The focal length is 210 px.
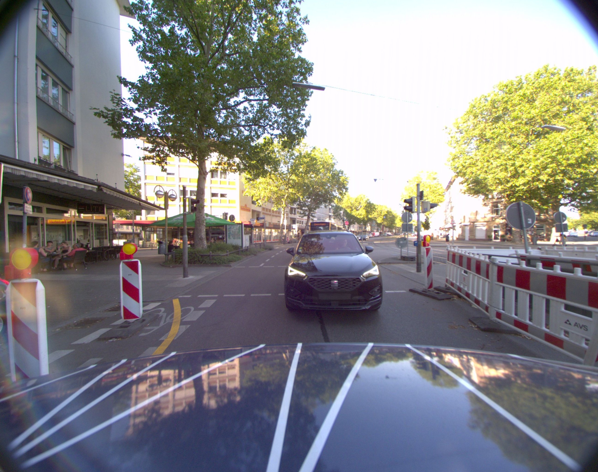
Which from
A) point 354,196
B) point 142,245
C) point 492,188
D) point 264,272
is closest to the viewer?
point 264,272

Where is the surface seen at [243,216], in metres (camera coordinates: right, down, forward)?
(-9.07, -3.47, 33.42)

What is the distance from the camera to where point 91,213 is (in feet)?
39.0

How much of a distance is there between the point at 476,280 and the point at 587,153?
31.7 meters

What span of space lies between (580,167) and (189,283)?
1426 inches

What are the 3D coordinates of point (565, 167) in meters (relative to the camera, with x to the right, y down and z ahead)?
(28.91, -7.75, 22.86)

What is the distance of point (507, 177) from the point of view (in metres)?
24.4

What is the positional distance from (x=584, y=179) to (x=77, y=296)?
156ft

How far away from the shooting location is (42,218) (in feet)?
31.9

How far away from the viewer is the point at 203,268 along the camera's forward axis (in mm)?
10110

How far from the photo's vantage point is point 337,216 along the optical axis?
247ft

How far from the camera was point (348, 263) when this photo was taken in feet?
14.1

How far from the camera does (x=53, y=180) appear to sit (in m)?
7.04

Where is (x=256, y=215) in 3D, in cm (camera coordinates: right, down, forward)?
(-810, -434, 3921)

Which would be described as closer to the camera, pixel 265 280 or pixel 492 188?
pixel 265 280

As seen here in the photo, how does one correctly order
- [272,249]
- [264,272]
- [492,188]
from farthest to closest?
1. [492,188]
2. [272,249]
3. [264,272]

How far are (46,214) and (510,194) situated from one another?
45191 millimetres

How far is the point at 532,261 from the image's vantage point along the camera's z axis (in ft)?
13.3

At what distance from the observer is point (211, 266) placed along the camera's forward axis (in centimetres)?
1032

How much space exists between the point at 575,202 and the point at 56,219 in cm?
5694

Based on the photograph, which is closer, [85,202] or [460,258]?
[460,258]

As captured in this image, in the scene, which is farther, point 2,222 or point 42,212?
point 42,212

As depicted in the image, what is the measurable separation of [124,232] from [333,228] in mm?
59877
